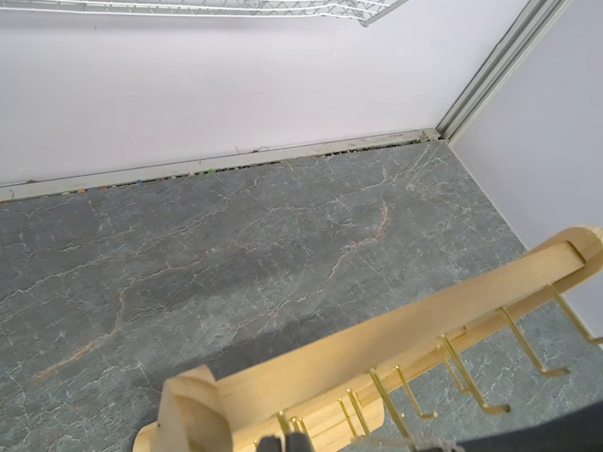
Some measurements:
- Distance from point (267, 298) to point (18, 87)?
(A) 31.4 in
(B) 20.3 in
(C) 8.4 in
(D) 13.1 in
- D
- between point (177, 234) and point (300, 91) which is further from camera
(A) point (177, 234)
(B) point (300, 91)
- B
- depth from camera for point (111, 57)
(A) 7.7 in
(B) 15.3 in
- B
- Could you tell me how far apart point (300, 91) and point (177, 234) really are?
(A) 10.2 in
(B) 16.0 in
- A
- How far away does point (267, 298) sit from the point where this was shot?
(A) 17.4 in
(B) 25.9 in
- A
